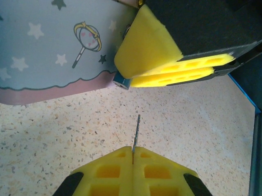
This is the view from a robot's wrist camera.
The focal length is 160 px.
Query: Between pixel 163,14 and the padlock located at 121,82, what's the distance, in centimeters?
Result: 4.4 cm
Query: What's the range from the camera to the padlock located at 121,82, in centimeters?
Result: 9.9 cm
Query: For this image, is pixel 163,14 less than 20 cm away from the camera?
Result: yes
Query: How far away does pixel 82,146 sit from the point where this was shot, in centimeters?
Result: 16.1 cm
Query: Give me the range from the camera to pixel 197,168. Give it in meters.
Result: 0.238 m
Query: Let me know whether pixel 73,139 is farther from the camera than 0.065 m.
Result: yes
